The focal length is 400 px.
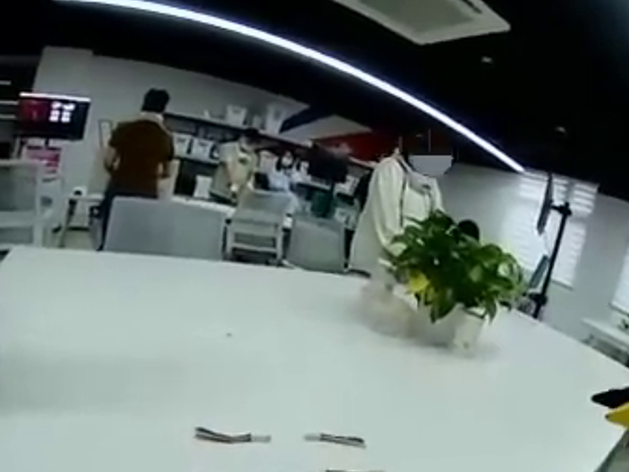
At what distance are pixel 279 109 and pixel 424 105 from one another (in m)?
2.28

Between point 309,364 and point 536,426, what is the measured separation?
46.6 cm

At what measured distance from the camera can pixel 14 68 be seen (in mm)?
3978

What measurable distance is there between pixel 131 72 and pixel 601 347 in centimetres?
674.2

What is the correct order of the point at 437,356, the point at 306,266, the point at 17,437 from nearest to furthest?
the point at 17,437
the point at 437,356
the point at 306,266

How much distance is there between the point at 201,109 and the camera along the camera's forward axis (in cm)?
548.9

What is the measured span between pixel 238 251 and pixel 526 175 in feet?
15.74

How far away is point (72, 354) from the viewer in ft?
1.60

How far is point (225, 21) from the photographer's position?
3.60 m

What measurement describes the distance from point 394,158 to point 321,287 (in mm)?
978

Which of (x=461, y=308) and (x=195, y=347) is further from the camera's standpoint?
(x=461, y=308)

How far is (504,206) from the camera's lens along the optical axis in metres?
5.83

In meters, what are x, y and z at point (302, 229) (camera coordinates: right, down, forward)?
(-0.099, -0.054, 3.232)

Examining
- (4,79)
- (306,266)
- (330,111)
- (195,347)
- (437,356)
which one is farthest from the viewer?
(330,111)

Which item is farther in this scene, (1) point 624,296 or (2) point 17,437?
(1) point 624,296

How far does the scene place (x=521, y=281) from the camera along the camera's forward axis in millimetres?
928

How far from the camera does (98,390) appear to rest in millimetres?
425

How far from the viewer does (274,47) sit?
4.91 m

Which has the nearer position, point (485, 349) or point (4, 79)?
point (485, 349)

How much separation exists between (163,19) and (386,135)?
3952 millimetres

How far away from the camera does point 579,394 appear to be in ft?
2.78

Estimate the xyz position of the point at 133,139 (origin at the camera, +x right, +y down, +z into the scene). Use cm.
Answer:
(-119.5, -70.0, 243.4)

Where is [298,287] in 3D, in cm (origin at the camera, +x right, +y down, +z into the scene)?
(-5.0, 16.0, 122.2)
